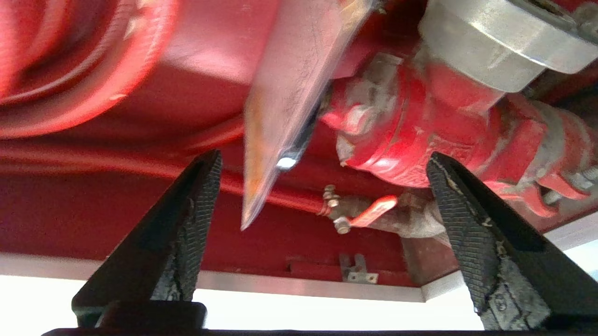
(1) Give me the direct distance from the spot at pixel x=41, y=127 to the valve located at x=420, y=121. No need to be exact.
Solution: 0.26 metres.
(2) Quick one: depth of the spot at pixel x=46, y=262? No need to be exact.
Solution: 0.27 metres.
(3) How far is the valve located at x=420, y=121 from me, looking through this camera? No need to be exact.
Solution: 0.20 metres.
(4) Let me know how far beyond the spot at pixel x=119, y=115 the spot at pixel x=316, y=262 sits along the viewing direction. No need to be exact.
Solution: 0.06 metres.
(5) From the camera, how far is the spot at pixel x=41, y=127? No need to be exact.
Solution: 0.21 metres.
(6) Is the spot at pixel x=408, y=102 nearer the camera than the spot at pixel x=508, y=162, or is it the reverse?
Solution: The spot at pixel x=408, y=102.
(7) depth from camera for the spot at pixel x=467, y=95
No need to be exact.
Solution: 0.19 metres.
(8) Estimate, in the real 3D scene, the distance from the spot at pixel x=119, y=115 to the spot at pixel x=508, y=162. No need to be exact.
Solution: 0.36 metres.
